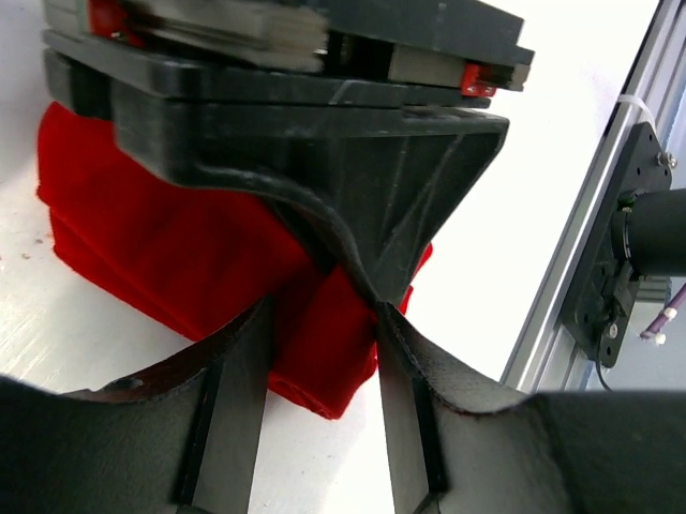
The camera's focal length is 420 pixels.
1. Depth of the surface at (623,293) from the viewer?
The surface at (623,293) appears at a camera distance of 30.6 cm.
2. Which object, the red knit sock at (161,237) or the surface at (399,300), has more distance to the camera?
Comparing how far the red knit sock at (161,237) and the surface at (399,300) are from the camera, the farther is the surface at (399,300).
3. Say the depth of the surface at (505,381).
From the viewpoint of this photo, the surface at (505,381) is 24.6 cm away.
4. Need depth of the surface at (598,205) from the camera.
The photo places the surface at (598,205) at a depth of 30.8 cm.
